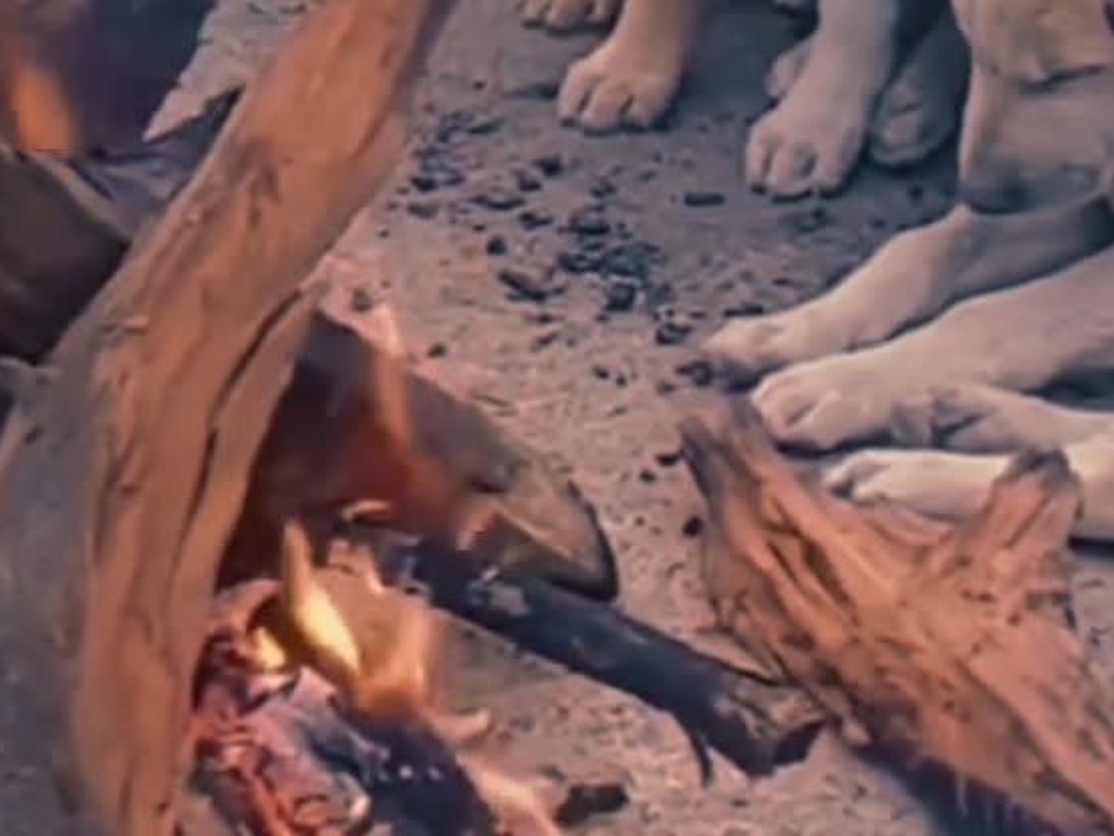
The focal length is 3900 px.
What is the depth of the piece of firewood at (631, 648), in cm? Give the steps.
Edges: (384, 550), (809, 752)
True size ≈ 40.8 cm
Apparent size = √((809 − 384)² + (752 − 550)²) = 471 px
Depth = focal length × true size / apparent size = 3900 × 40.8 / 471 = 337.8 cm
